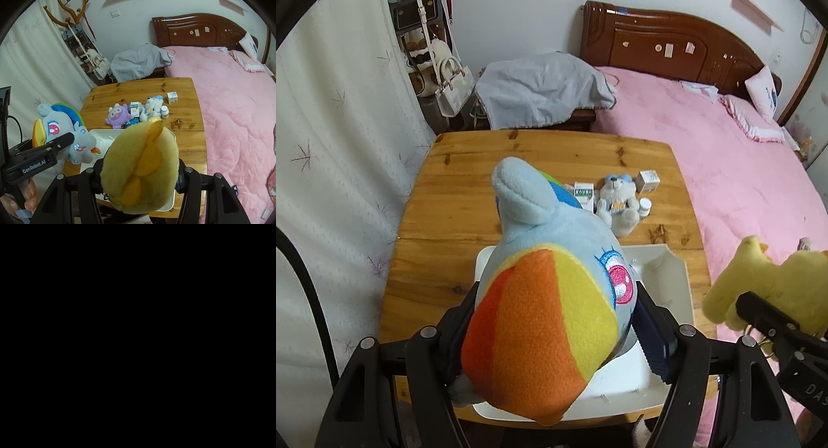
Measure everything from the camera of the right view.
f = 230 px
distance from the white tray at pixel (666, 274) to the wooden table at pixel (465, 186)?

It comes to 43.5 cm.

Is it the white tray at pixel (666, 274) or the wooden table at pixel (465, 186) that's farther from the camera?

The wooden table sits farther back.

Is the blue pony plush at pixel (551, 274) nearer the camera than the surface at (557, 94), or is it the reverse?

The nearer one is the blue pony plush at pixel (551, 274).

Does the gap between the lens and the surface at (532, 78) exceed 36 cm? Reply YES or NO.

YES

